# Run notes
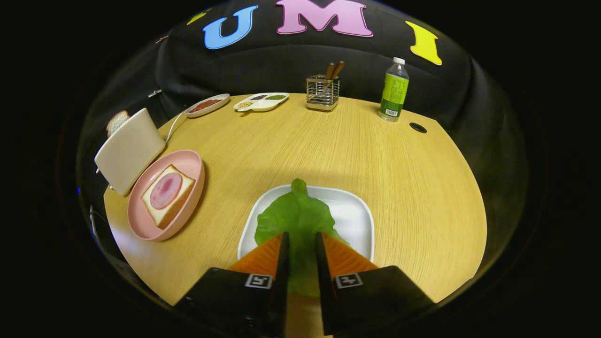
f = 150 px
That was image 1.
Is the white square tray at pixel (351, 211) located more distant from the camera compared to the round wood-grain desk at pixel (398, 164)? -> no
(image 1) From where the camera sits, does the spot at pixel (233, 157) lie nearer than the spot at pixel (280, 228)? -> no
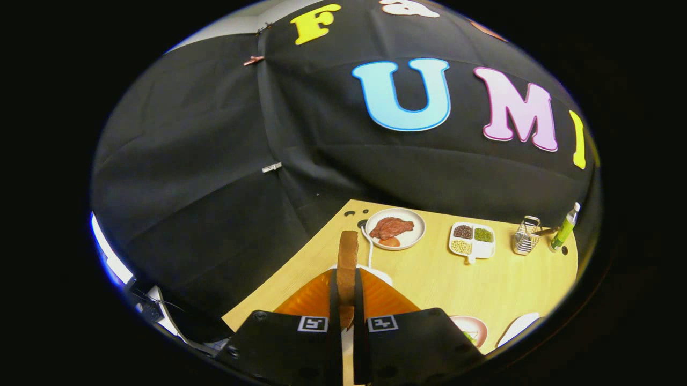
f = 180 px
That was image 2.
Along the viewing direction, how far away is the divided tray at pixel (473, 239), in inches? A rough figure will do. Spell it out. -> sixteen inches
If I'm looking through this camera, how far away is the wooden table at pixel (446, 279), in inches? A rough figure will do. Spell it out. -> fourteen inches
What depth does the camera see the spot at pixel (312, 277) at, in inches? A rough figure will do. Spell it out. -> seventeen inches
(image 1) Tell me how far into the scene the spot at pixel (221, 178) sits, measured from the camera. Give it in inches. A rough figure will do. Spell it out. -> nine inches
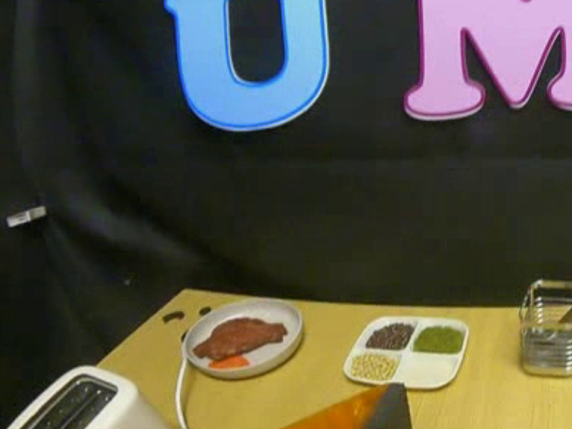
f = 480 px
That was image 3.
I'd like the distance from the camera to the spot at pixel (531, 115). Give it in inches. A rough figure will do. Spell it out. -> twenty-three inches
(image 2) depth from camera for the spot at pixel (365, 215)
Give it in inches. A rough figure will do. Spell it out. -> twenty-six inches
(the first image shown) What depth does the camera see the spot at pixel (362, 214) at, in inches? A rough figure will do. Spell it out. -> six inches
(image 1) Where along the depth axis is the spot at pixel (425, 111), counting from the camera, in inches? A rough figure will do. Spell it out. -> eighteen inches
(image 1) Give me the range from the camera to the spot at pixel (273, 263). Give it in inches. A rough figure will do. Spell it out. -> four inches
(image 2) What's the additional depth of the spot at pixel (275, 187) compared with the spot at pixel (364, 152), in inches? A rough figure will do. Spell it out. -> five inches
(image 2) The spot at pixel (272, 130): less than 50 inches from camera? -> yes
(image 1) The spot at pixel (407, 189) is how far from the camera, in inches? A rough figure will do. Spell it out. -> eight inches
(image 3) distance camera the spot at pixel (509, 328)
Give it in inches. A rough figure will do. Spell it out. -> twenty-four inches
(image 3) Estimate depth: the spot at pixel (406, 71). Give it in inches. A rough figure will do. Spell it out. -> twenty-six inches
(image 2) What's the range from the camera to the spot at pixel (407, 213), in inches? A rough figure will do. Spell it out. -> twenty-three inches
